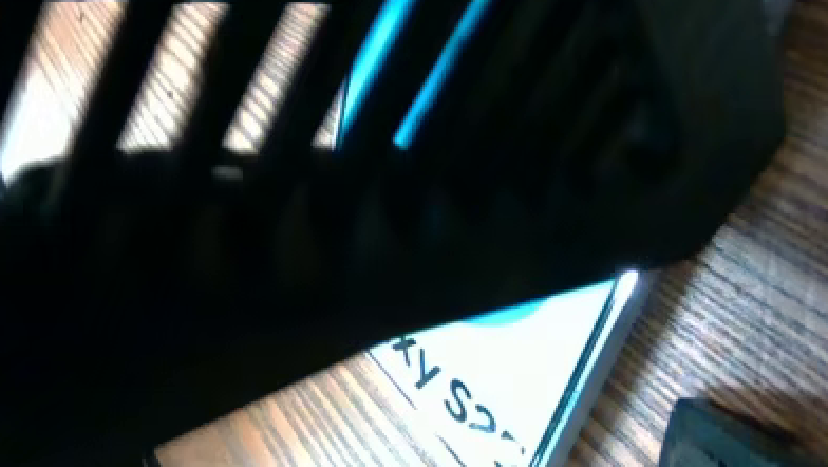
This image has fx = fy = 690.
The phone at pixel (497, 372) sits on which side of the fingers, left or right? right
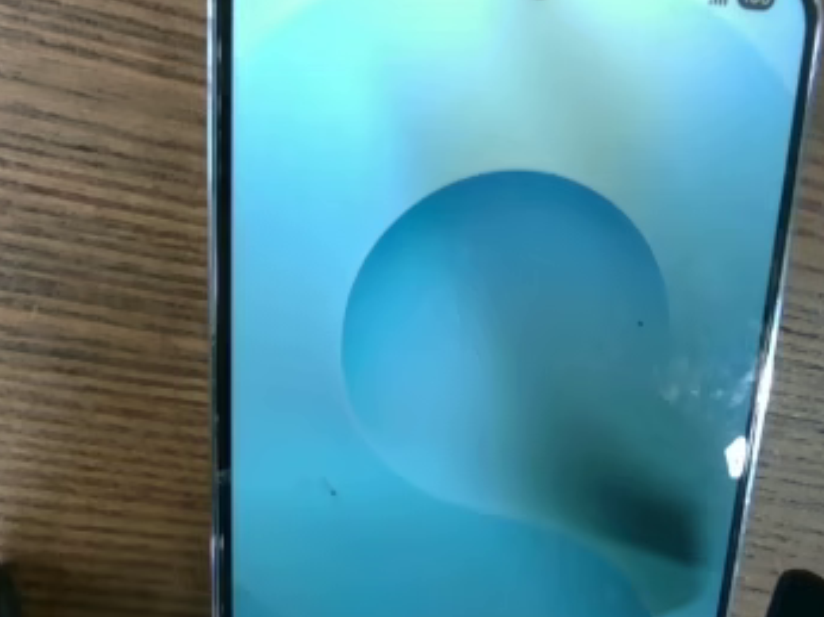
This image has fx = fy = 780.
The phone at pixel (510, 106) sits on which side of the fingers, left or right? right
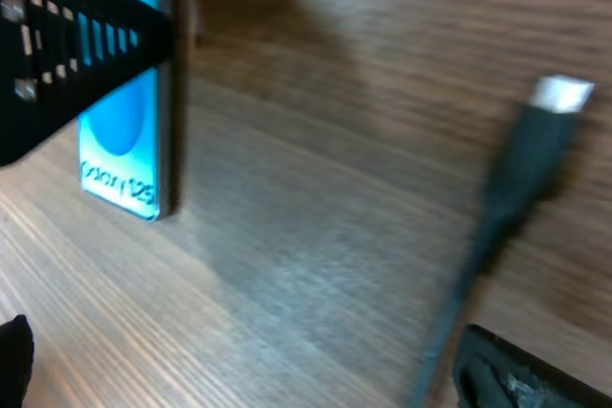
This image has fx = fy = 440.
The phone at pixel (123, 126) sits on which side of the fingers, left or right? left
